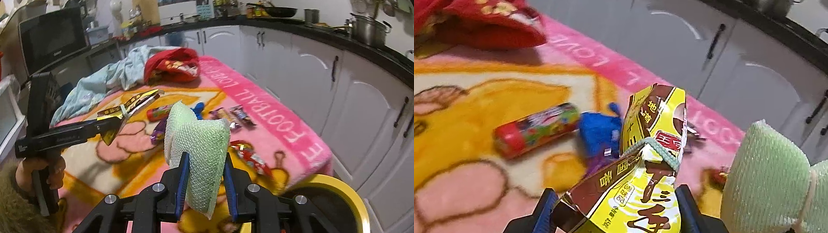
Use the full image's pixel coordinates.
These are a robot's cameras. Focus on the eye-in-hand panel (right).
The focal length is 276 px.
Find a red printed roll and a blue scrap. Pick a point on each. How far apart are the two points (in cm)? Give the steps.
Red printed roll: pixel (537, 134), depth: about 24.7 cm
Blue scrap: pixel (597, 132), depth: about 26.0 cm
Gap in the image plane: about 5.5 cm
Depth gap = 26.0 - 24.7 = 1.3 cm
Total distance = sqrt(gap in the image plane^2 + depth gap^2) = sqrt(5.5^2 + 1.3^2) = 5.7 cm
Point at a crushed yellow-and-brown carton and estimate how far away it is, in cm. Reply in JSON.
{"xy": [626, 203], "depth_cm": 9.8}
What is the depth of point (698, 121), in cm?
41.2
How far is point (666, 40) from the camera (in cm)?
94.3
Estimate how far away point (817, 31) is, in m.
0.895
